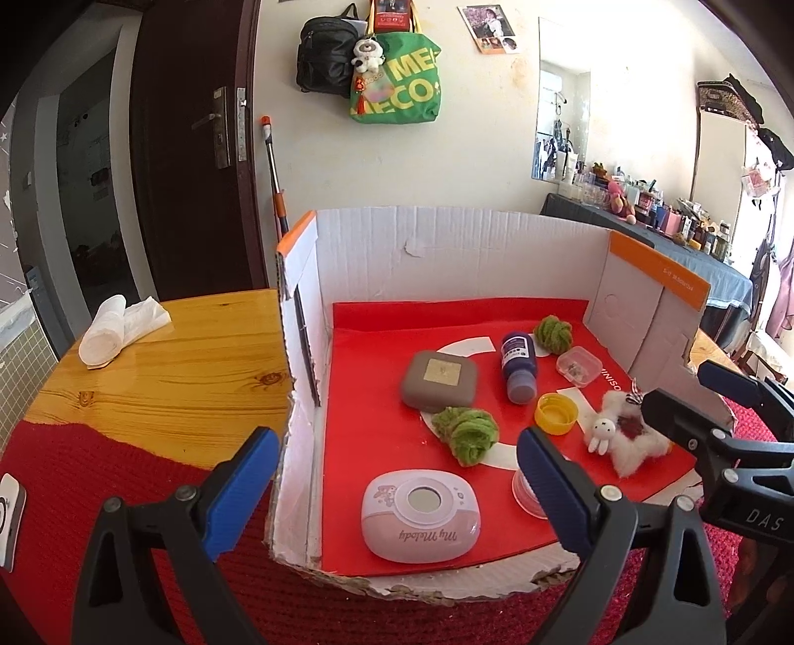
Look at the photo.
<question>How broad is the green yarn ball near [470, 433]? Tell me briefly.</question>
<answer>About 2.7 cm, judging by the image.</answer>
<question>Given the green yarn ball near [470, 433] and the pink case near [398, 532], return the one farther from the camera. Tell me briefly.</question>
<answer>The green yarn ball, by depth.</answer>
